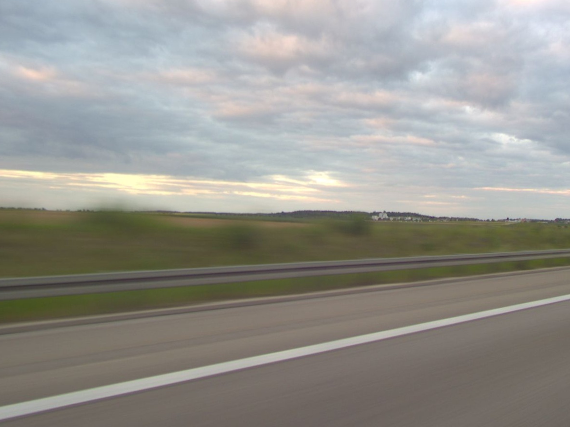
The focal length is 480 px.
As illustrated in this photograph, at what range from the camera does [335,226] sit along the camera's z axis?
15.8 meters

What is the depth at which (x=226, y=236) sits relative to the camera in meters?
12.7

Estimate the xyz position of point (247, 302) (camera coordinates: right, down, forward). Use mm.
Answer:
(-714, 1657, 9289)

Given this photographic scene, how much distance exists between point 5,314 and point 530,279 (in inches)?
502

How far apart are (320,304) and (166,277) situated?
9.38 feet

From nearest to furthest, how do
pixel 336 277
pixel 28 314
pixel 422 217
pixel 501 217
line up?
pixel 28 314
pixel 336 277
pixel 422 217
pixel 501 217

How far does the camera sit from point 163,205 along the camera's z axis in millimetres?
12188

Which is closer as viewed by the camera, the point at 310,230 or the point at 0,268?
the point at 0,268

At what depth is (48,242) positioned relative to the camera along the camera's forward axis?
1050cm

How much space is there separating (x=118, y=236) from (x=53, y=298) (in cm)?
344

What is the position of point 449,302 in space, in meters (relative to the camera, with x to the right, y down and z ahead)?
(3.33, 1.73, 9.39)

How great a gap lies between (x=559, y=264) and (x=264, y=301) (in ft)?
45.9

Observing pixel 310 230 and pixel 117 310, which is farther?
pixel 310 230

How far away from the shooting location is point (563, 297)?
994 centimetres

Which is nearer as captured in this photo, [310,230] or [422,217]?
[310,230]

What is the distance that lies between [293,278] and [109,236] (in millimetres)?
4319

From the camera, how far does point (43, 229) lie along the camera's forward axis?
34.9 feet

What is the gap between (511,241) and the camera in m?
20.7

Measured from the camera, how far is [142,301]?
876 cm

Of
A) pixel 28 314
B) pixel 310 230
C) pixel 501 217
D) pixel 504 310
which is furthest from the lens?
pixel 501 217

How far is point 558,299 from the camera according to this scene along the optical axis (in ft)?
31.7

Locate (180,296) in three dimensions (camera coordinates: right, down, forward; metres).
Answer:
(-1.93, 1.50, 9.08)

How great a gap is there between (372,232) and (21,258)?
10491mm
